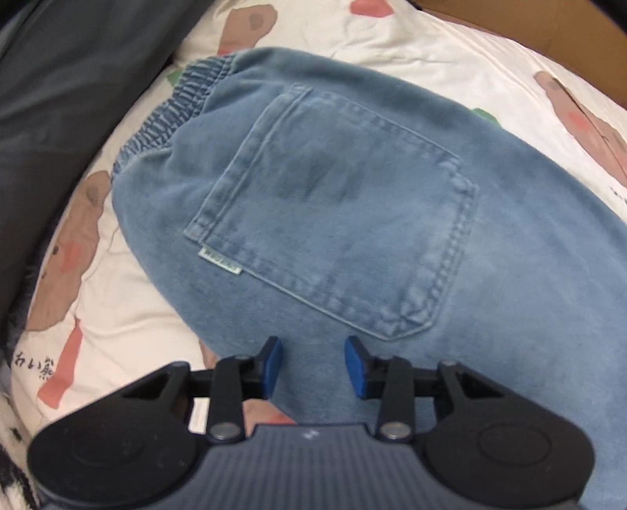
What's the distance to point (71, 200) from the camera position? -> 26.1 cm, roughly.
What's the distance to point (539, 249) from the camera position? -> 17.8 cm, roughly.
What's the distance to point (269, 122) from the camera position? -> 18.3 cm, roughly.
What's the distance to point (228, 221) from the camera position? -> 17.9 cm, roughly.
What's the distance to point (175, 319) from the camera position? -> 21.0 cm, roughly.
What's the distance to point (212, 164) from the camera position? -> 18.7 cm, roughly.
